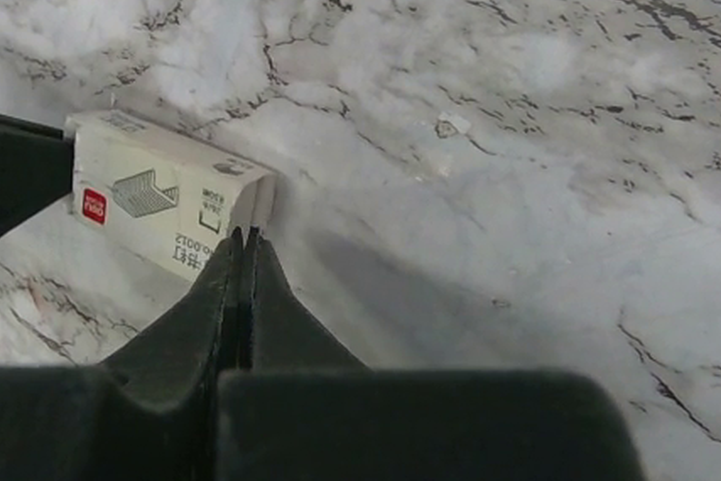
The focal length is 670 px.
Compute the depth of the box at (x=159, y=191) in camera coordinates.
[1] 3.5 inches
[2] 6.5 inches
[2] 6.5 inches
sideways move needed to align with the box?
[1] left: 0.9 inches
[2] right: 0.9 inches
[1] left: 0.9 inches
